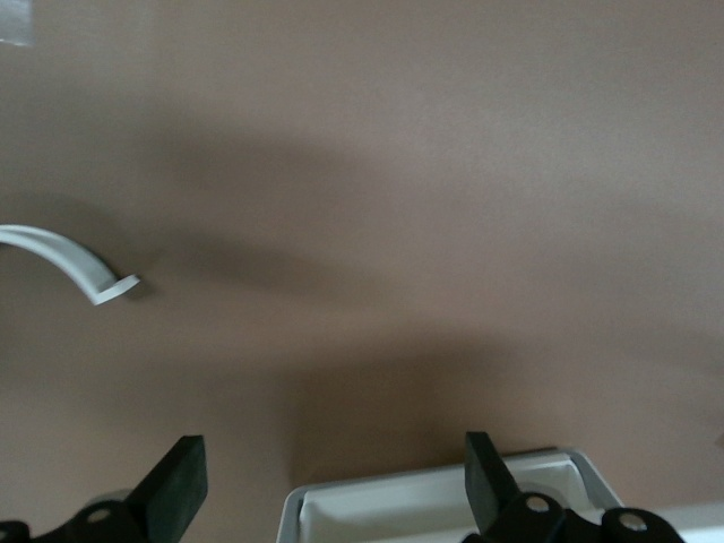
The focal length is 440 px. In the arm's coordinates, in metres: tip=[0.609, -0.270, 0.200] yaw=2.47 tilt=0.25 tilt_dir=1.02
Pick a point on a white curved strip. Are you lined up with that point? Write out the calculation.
White curved strip: pixel (68, 255)
Spot straight below the gripper: (344, 272)
Offset right in the picture ≈ -0.208 m
Offset up in the picture ≈ 0.025 m
Picture right, in the arm's axes = (cos(yaw), sin(yaw)) = (cos(2.47), sin(2.47)) = (-0.783, 0.622)
Picture up, in the arm's axes = (-sin(yaw), cos(yaw)) = (-0.622, -0.783)
Move = offset right × picture right + offset up × picture up = -0.208 × (-0.783, 0.622) + 0.025 × (-0.622, -0.783) = (0.147, -0.149) m
Goal = tip + move = (0.609, -0.270) + (0.147, -0.149) = (0.756, -0.419) m
Length of the move = √(0.147² + (-0.149)²) = 0.209 m
Lined up (within 0.02 m)? 0.209 ≥ 0.02, so no
